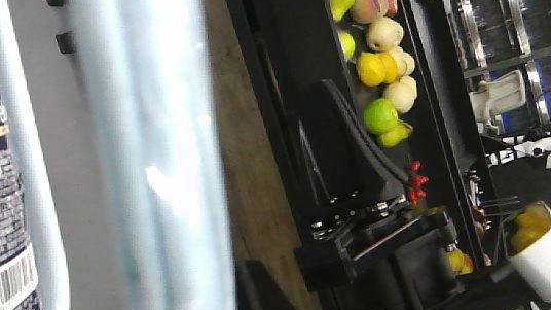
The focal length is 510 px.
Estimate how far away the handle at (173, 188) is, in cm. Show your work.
Actual span ≈ 1.4 cm
Opposite edges: (109, 197), (223, 182)
Apparent span = √((223 - 109)² + (197 - 182)²) = 115 px
Depth = focal length × actual span / apparent span = 510 × 1.4 / 115 = 6.2 cm
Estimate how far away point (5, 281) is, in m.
0.158
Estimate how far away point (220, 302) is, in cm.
6.7
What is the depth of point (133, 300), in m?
0.107
